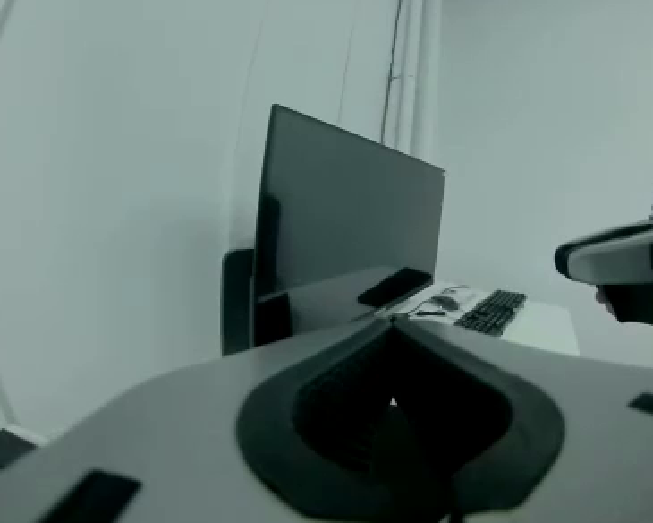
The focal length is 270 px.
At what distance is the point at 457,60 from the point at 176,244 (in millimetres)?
1265

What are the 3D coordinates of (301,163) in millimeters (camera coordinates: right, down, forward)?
(-38, -134, 363)

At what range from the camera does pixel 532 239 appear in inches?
34.80

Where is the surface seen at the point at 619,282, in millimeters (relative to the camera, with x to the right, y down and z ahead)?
(189, 29, 120)

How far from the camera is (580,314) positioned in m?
0.816

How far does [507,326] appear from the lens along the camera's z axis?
748 mm

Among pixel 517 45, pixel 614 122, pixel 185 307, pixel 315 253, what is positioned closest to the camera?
pixel 315 253

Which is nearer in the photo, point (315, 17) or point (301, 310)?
point (301, 310)

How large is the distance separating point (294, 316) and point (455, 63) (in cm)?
121.7

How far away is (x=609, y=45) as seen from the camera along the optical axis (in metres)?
0.476

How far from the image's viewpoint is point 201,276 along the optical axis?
51.1cm

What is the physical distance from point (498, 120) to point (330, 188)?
0.928 meters

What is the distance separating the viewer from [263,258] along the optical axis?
0.365m

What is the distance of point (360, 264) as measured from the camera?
521 millimetres

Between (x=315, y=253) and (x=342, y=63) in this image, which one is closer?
(x=315, y=253)

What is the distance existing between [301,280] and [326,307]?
8.3 cm

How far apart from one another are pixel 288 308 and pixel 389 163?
336 mm

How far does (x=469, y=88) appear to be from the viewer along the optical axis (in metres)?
0.886

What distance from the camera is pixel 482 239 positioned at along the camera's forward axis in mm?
1011

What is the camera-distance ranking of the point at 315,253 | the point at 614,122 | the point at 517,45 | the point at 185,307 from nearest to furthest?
the point at 315,253 → the point at 185,307 → the point at 614,122 → the point at 517,45

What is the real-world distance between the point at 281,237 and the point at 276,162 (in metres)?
0.102

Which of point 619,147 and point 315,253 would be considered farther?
point 619,147

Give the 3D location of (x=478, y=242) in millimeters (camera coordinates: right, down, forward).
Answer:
(630, -55, 1023)
